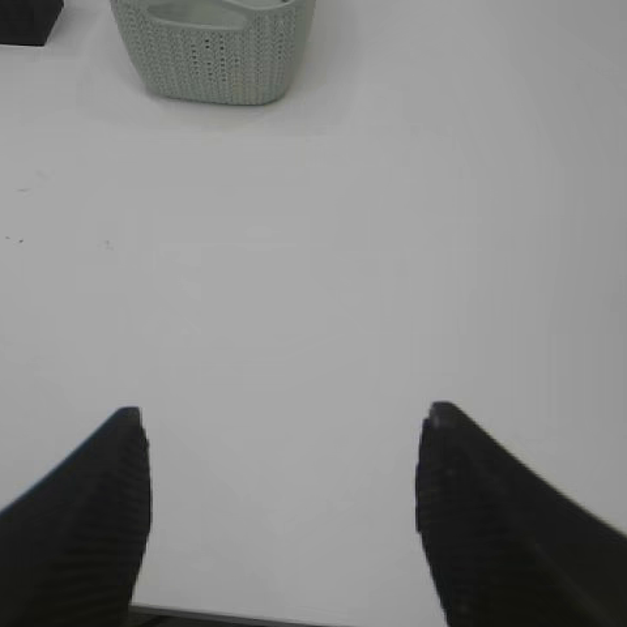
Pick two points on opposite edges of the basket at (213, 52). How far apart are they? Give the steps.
True size: about 13.4 cm
Edge pixels: (128, 52), (303, 52)
Size in the image = 303 - 128 = 175 px
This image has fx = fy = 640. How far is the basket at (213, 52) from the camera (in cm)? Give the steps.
Depth = focal length * true size / size in the image = 640 * 13.4 / 175 = 49.0 cm
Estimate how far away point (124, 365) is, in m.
0.378
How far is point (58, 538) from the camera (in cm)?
7.6
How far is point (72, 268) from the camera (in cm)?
42.0
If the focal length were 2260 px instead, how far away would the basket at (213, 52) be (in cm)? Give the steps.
Depth = focal length * true size / size in the image = 2260 * 13.4 / 175 = 173.1 cm
